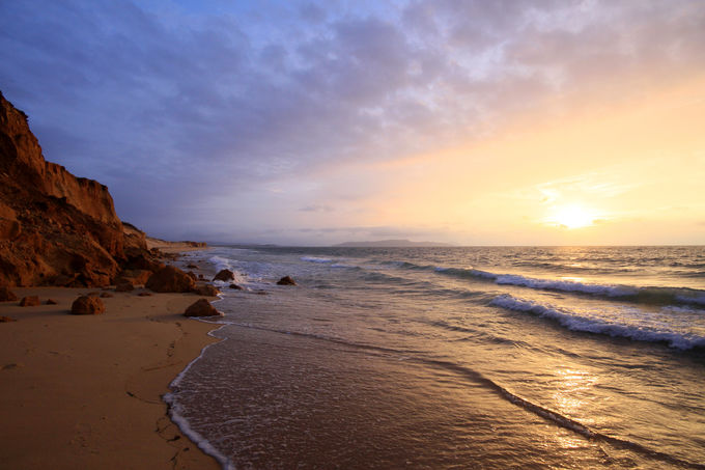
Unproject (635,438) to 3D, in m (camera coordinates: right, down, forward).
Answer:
(2.68, 1.93, 3.10)

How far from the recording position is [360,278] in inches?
800

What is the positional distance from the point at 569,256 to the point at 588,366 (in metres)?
46.0

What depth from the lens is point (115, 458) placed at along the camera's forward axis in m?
2.31

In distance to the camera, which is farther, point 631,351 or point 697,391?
point 631,351

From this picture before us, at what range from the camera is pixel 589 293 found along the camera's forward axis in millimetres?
13555

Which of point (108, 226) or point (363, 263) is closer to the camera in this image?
point (108, 226)

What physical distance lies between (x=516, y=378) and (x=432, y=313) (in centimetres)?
484

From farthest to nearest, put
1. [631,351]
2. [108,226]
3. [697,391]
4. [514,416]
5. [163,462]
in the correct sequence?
[108,226]
[631,351]
[697,391]
[514,416]
[163,462]

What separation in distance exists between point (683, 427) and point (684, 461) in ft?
2.71

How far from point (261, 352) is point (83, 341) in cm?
259

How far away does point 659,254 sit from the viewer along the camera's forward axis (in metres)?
44.2

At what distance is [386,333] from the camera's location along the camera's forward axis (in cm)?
688

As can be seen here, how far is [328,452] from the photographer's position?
8.43 ft

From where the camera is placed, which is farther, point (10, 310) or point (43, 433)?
point (10, 310)

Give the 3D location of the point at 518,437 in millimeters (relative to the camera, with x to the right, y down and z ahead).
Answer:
(1527, 1855, 2996)

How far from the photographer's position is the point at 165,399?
132 inches

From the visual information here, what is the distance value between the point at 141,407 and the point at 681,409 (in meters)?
5.93

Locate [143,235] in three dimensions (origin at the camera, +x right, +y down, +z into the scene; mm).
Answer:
(-32443, 0, 50719)

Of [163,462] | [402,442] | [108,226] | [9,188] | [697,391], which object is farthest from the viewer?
[108,226]

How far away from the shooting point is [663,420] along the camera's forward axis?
11.5ft

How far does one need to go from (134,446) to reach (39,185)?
13.8 m

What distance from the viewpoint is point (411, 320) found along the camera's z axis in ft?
27.6
